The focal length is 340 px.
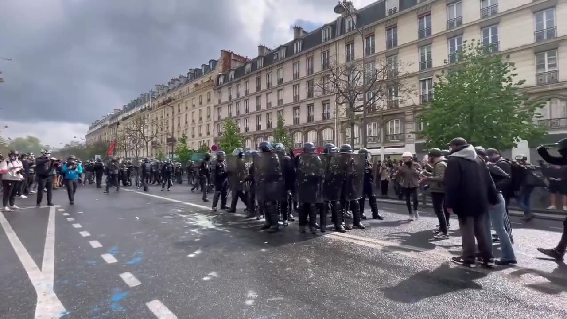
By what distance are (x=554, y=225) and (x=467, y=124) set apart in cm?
758

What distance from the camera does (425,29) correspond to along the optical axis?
28344 millimetres

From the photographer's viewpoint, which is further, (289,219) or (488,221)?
(289,219)

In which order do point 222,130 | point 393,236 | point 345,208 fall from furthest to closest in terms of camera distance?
point 222,130, point 345,208, point 393,236

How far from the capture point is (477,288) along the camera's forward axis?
3635 millimetres

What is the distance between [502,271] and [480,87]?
41.0 feet

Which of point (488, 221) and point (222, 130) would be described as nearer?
point (488, 221)

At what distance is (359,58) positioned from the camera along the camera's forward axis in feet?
106

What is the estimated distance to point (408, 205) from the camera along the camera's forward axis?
822 centimetres

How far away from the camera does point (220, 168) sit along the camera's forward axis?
383 inches

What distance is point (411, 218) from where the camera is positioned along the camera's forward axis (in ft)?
27.0

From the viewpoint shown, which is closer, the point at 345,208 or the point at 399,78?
the point at 345,208

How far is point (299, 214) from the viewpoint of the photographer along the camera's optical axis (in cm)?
660

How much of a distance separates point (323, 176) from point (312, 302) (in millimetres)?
3431

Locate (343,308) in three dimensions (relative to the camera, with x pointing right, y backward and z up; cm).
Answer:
(55, -312, -137)

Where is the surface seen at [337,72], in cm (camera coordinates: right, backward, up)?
(330, -2059, 527)

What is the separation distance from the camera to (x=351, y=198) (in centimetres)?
691

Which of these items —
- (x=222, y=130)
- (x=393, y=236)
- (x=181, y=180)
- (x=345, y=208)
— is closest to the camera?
(x=393, y=236)

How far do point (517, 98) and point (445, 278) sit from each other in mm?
14136

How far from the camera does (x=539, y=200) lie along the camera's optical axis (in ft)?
34.6

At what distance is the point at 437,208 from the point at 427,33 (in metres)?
26.4

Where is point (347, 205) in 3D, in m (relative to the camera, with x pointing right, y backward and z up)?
(1.60, -8.38, -1.13)

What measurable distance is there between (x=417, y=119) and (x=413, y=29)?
789 centimetres
